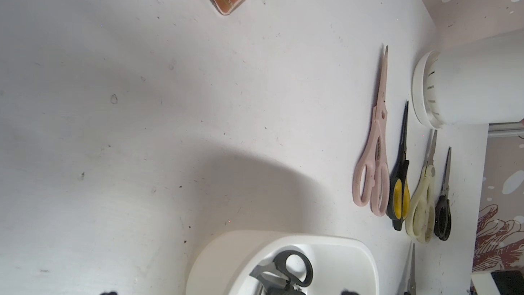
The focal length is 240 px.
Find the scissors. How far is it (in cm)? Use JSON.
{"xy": [444, 222], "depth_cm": 44.5}
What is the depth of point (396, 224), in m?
0.351
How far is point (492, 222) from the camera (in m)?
0.631
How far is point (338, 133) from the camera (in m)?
0.281
